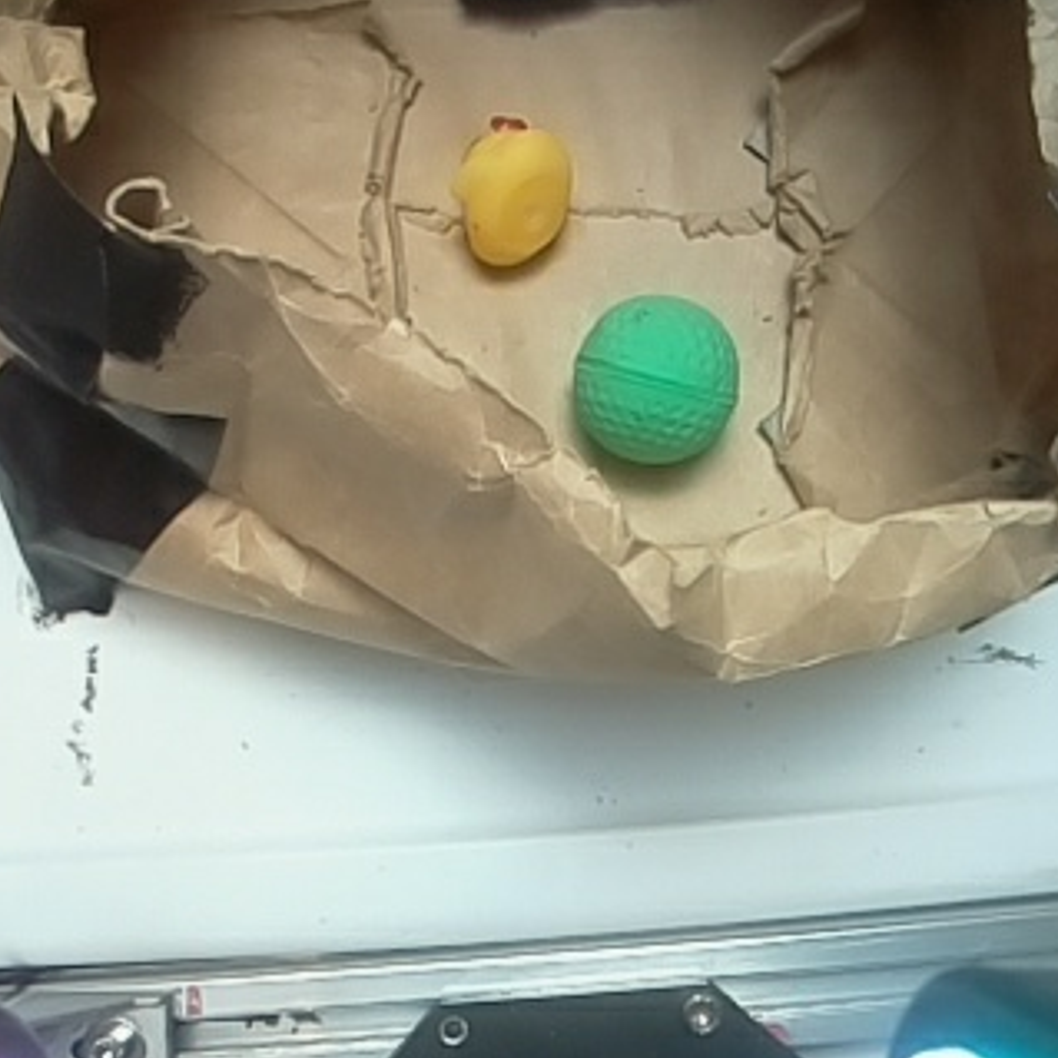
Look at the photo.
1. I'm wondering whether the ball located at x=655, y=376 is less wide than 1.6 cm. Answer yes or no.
No.
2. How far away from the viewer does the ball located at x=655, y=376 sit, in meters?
Approx. 0.262 m.
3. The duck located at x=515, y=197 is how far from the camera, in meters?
Approx. 0.275 m.
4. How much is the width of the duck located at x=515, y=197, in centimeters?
Approx. 3.1 cm.
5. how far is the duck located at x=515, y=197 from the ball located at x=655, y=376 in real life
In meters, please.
Approx. 0.061 m.
